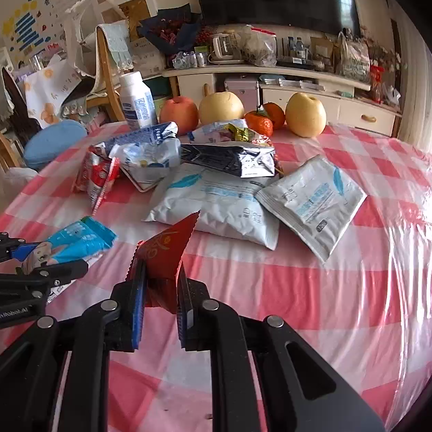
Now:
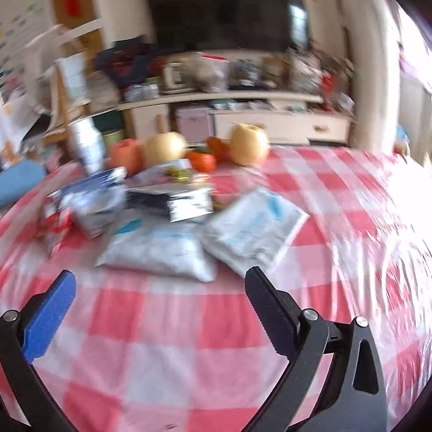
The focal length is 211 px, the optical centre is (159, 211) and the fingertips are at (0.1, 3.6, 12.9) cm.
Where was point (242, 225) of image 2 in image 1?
[306, 194]
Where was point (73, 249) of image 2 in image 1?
[118, 203]
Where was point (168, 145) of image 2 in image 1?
[227, 103]
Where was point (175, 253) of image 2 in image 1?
[238, 213]
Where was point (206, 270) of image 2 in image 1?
[268, 237]
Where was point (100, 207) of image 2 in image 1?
[152, 159]
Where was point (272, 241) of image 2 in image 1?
[336, 215]
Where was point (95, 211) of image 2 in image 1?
[146, 163]
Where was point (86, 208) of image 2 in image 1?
[136, 159]
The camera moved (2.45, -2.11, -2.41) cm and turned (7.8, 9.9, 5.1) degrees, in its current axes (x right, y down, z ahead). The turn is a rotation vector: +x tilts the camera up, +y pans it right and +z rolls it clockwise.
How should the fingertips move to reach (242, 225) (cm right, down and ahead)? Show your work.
In image 1: (306, 194)
Lens distortion: too large to triangulate
Depth by eye: about 23.0 cm
Right of the camera: about 9.5 cm
Down from the camera: about 1.7 cm
Offset = (right, down, depth) - fingertips = (9.5, 1.7, 23.0) - (0.1, 3.6, 12.9) = (9.4, -1.9, 10.1) cm
Between the fingers? no
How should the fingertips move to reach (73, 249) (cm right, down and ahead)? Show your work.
In image 1: (118, 203)
Lens distortion: too large to triangulate
Depth by eye: about 27.7 cm
Right of the camera: about -12.2 cm
Down from the camera: about 5.3 cm
Offset = (right, down, depth) - fingertips = (-12.2, 5.3, 27.7) - (0.1, 3.6, 12.9) = (-12.3, 1.7, 14.8) cm
Between the fingers? no
